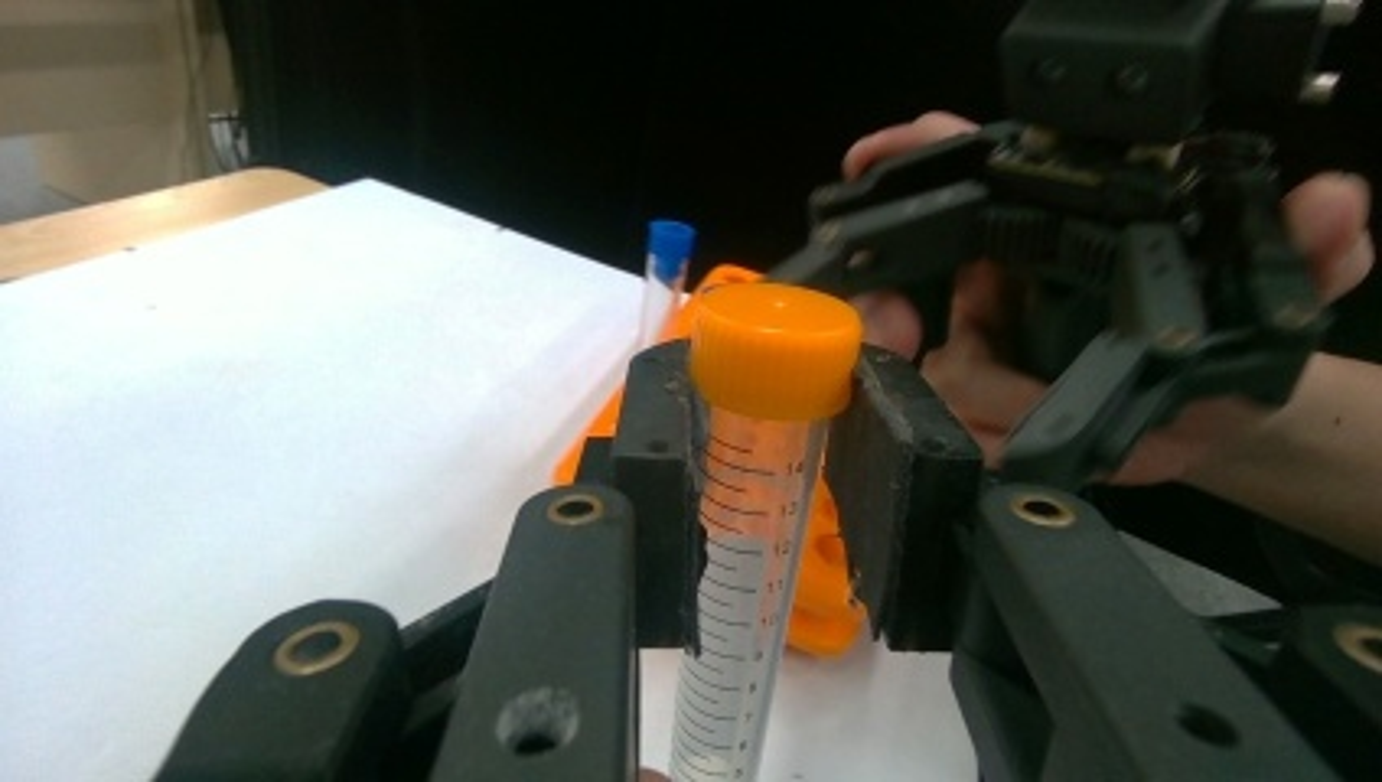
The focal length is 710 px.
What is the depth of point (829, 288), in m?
0.175
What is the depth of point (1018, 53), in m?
0.165
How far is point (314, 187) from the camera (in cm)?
57.6
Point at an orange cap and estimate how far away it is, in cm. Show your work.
Position in the image: (774, 333)
Edge pixels: (694, 338), (851, 364)
Span in pixels = sqrt((851 - 694)^2 + (364 - 338)^2) = 159 px
Real span ≈ 2.1 cm
Distance from the camera = focal length * real span / span in pixels = 710 * 2.1 / 159 = 9.4 cm
